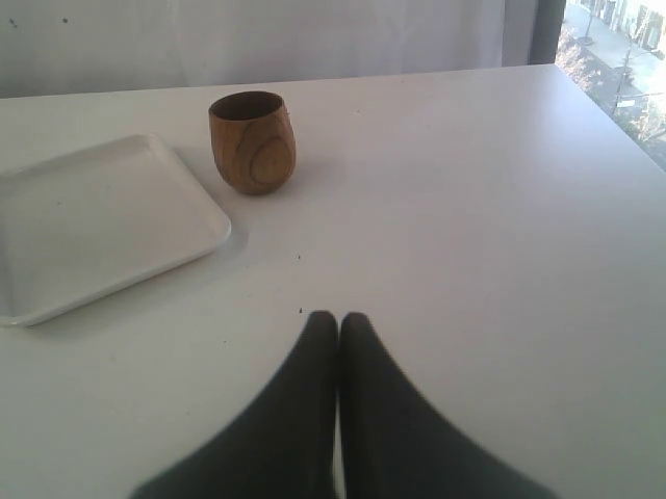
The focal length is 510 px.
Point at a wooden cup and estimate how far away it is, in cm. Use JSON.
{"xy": [252, 140], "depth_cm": 46.7}
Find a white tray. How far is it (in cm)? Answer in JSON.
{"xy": [103, 217], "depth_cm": 48.1}
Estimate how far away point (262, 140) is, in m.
0.47
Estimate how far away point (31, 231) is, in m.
0.47
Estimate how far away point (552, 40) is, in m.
0.91
